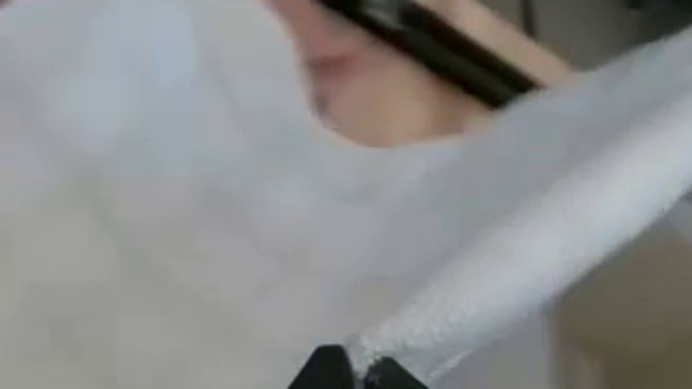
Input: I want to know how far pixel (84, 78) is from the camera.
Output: 0.49 meters from the camera.
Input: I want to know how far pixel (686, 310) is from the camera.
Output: 0.59 meters from the camera.
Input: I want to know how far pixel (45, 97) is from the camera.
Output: 0.47 meters from the camera.
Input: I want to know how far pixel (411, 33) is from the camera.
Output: 0.78 meters from the camera.
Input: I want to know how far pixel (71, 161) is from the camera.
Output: 0.47 meters from the camera.
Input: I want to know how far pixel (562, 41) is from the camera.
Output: 3.01 meters from the camera.
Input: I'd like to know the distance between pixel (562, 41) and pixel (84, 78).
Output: It comes to 2.79 meters.
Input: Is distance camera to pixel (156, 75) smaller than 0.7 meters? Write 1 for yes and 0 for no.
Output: 1
